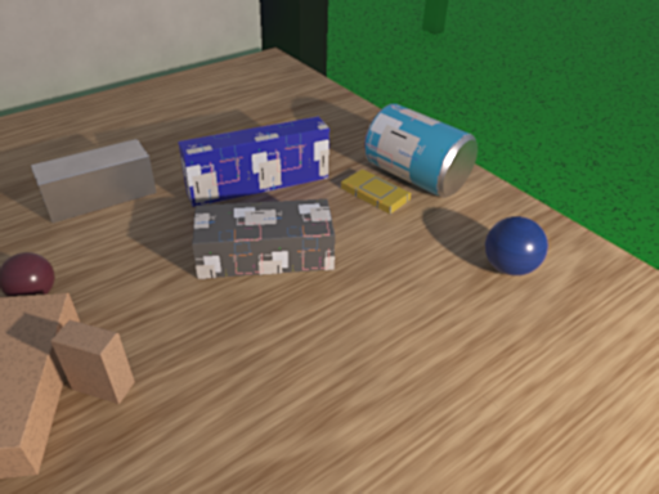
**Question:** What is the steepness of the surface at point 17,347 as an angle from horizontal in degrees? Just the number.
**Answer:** 0

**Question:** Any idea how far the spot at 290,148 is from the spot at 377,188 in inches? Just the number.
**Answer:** 4.2

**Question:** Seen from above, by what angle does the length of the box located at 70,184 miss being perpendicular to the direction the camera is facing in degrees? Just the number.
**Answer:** 32

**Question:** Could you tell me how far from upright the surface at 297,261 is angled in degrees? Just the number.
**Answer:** 0

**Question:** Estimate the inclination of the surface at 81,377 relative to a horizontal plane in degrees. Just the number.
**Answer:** 90

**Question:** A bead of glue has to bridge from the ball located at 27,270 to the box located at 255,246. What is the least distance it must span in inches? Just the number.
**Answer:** 4.8

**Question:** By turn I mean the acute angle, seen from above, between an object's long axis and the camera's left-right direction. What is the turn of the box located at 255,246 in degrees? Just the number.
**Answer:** 7

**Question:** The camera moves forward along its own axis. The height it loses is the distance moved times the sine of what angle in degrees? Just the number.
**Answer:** 40

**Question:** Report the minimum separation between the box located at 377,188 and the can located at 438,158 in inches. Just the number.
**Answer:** 0.5

